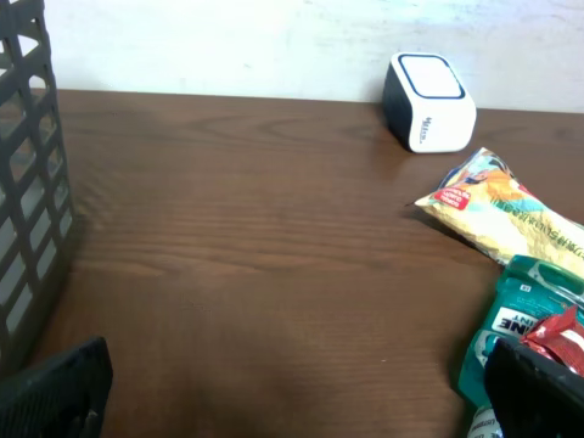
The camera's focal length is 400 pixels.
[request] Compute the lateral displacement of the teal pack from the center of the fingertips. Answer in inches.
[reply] Roughly 6.8 in to the right for the teal pack.
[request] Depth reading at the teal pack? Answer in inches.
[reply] I'd estimate 10.8 in.
